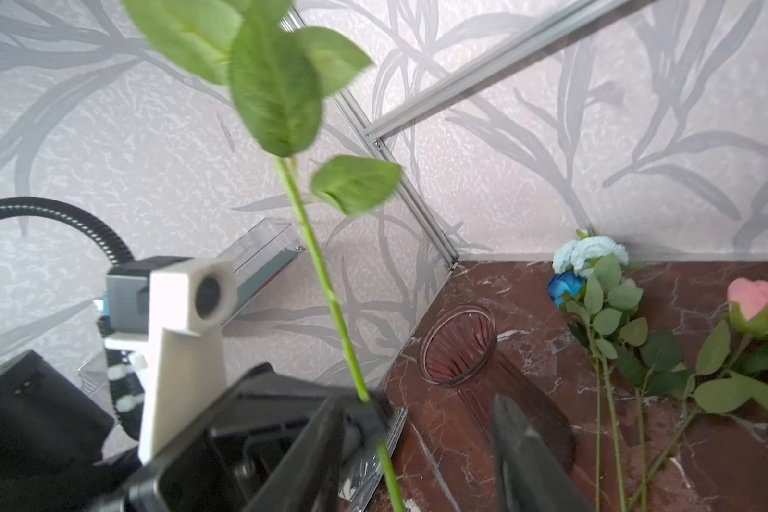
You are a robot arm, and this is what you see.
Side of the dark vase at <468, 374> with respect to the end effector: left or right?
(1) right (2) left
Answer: 1
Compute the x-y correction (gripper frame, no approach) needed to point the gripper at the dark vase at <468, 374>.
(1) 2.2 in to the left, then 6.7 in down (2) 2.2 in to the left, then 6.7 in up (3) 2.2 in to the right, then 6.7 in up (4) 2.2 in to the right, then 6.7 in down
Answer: 4
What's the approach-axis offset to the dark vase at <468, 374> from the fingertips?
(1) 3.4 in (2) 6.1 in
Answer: 2
